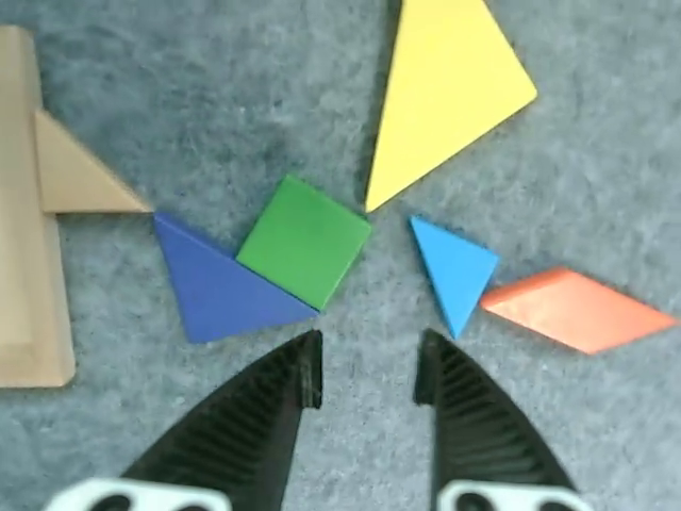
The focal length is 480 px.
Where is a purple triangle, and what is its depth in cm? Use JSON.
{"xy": [226, 300], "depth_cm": 16.9}
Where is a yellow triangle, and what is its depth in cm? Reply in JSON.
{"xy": [460, 80], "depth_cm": 15.8}
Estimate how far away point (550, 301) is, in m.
0.171
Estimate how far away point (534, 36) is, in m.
0.165
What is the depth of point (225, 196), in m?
0.170
